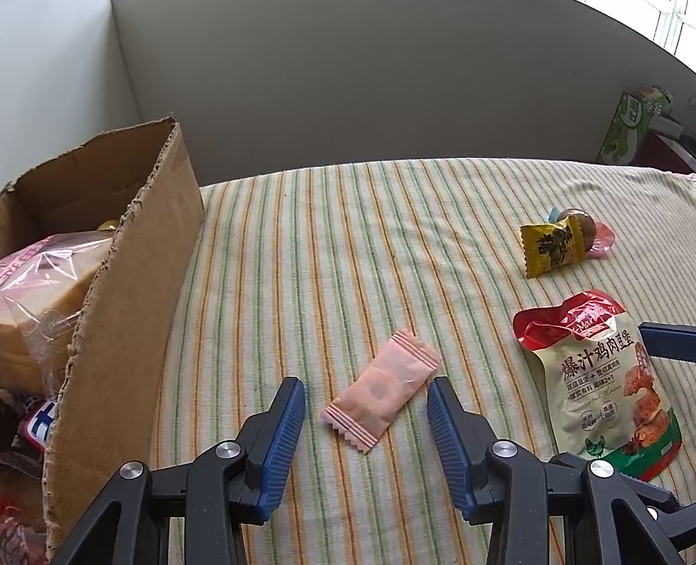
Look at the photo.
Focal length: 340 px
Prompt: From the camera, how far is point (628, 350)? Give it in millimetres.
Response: 112

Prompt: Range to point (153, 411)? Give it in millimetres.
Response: 112

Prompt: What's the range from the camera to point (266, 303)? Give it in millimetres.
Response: 148

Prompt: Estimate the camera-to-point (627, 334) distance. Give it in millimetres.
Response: 117

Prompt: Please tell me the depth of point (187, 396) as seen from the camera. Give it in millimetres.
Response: 121

